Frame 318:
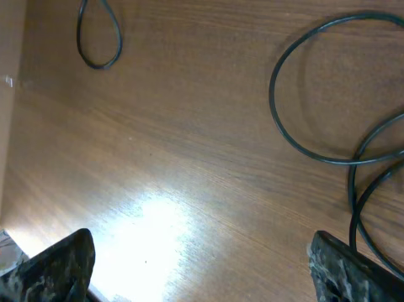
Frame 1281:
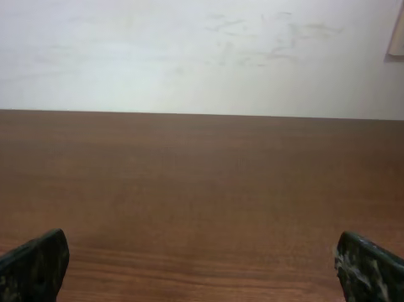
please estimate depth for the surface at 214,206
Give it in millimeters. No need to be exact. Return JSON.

{"value_mm": 363}

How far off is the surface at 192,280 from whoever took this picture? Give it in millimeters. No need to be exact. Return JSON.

{"value_mm": 270}

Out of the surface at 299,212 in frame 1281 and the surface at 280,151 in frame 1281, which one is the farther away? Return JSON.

{"value": "surface at 280,151 in frame 1281"}

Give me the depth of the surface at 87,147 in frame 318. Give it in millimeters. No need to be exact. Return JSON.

{"value_mm": 500}

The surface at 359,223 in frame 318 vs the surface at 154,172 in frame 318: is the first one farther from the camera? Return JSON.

{"value": false}

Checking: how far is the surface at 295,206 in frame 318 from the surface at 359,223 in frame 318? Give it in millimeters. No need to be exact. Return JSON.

{"value_mm": 61}

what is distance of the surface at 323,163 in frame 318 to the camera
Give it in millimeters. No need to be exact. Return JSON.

{"value_mm": 275}

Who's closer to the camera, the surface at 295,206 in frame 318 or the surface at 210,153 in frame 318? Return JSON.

{"value": "surface at 295,206 in frame 318"}

